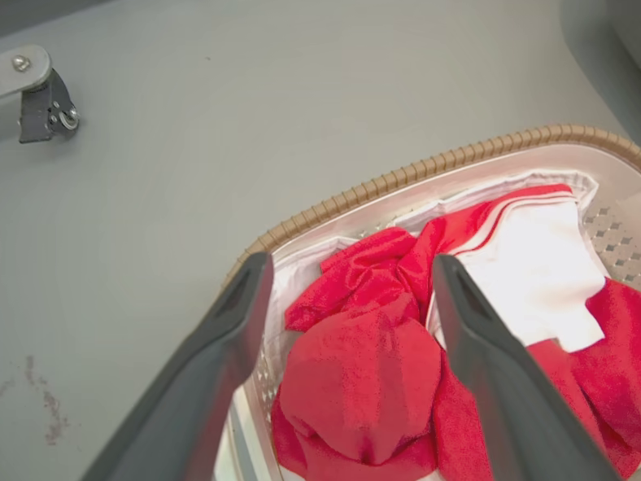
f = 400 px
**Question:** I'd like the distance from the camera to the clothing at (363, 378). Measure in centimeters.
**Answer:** About 18.3 centimeters.

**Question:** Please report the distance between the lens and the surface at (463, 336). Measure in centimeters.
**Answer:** About 8.0 centimeters.

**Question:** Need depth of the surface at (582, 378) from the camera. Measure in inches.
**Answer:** About 8.7 inches.

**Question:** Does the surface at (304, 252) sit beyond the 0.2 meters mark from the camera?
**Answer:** Yep.

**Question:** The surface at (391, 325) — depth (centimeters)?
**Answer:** About 18.9 centimeters.

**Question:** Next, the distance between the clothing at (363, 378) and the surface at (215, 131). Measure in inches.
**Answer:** About 12.6 inches.

